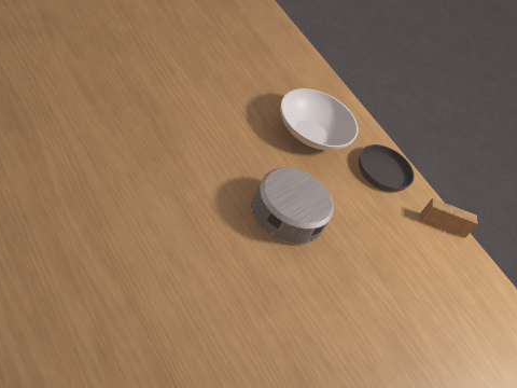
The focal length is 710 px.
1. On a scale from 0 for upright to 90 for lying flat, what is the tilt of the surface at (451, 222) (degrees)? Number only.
0
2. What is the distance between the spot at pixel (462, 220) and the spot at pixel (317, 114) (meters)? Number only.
0.223
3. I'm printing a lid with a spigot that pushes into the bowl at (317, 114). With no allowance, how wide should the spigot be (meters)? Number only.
0.098
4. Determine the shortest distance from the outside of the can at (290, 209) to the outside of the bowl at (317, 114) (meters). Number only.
0.058
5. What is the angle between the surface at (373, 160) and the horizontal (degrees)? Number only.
0
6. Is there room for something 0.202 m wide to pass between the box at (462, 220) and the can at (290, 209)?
nope
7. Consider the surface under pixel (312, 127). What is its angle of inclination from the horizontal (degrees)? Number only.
1
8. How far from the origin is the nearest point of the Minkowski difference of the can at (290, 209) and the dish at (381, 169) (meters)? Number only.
0.092
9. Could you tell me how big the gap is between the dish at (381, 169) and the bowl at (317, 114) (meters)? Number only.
0.019
